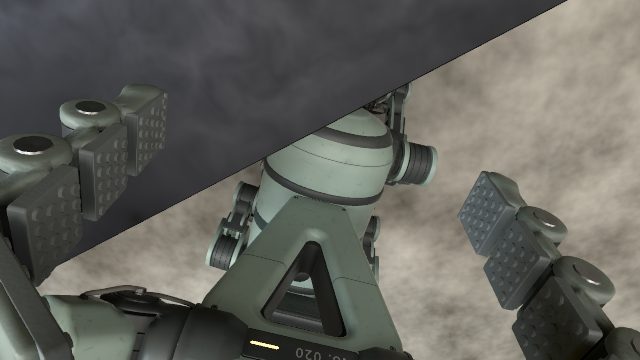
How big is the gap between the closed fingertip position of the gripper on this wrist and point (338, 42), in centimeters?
26.9

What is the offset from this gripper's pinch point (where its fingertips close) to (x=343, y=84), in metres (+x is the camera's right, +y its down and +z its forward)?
(0.022, -0.089, 0.257)

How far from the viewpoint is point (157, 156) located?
0.46 meters

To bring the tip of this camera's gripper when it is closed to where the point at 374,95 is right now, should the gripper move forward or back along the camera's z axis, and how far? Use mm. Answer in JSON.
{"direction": "forward", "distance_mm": 261}

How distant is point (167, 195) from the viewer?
1.606 feet

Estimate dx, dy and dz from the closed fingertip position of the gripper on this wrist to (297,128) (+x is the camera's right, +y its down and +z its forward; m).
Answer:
(-0.026, -0.048, 0.285)

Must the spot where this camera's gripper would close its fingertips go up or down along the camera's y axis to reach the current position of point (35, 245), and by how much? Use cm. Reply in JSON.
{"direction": "down", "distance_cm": 2.2}

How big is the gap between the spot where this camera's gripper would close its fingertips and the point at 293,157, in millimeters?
617

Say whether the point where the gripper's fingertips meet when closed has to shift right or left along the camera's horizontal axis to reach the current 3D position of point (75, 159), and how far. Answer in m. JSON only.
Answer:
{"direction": "left", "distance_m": 0.063}

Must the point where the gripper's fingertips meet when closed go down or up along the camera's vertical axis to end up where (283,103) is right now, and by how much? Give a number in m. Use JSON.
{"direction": "up", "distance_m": 0.072}

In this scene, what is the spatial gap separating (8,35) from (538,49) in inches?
49.82

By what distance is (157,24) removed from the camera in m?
0.39

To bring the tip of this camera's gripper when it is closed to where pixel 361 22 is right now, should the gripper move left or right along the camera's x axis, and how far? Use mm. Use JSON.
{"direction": "right", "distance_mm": 38}

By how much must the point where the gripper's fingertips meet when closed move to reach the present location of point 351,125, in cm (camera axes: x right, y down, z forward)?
(5.8, -9.4, 60.0)

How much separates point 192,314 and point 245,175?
101.4 cm

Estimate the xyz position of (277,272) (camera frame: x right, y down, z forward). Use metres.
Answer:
(-0.063, 0.138, 0.594)

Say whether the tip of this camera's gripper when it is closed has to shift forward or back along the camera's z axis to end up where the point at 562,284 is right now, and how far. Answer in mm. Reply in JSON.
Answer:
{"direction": "back", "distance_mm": 48}

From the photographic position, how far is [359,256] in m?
0.67

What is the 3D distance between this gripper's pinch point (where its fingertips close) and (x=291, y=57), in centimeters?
27.4

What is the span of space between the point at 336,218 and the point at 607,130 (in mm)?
1079
